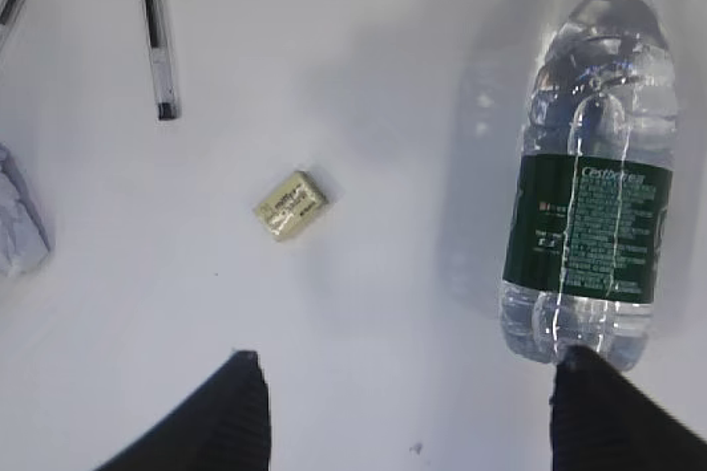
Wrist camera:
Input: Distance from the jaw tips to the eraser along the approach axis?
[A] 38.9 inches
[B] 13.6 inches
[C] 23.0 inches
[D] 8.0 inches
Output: D
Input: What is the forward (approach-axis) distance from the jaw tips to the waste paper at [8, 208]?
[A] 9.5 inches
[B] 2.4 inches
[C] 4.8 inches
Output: A
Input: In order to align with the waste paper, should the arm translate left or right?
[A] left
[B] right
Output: A
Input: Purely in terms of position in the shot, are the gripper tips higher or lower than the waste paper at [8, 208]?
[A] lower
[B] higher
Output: A
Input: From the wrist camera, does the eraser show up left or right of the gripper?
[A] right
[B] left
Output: B
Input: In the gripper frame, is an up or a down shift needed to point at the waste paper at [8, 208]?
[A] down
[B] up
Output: A
